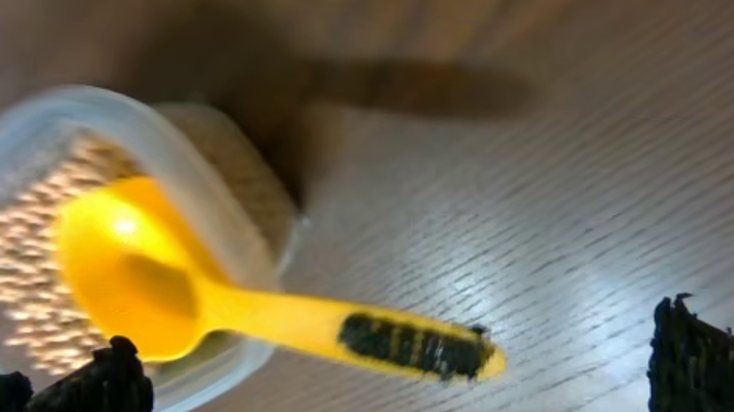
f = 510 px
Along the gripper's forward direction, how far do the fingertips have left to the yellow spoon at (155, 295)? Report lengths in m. 0.075 meters
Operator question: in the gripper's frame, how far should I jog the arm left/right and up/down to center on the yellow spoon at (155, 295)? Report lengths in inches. left 3.2 inches, then down 1.4 inches
